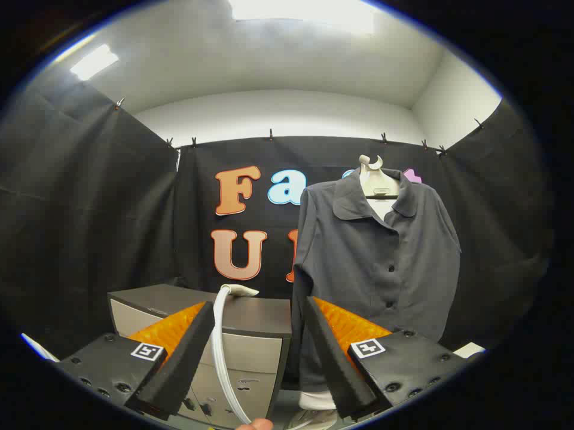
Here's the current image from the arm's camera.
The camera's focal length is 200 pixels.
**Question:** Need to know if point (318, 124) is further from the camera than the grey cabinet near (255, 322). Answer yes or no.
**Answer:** Yes

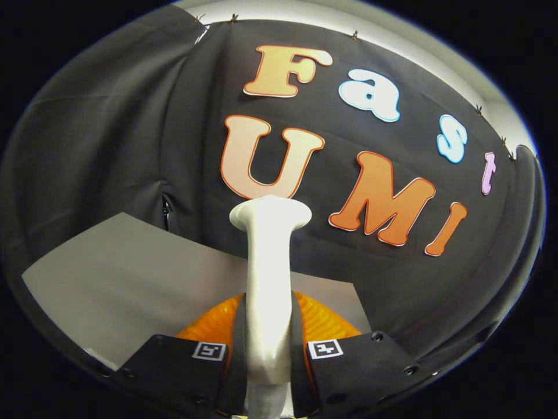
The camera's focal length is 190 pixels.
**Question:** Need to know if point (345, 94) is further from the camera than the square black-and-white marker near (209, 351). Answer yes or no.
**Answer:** Yes

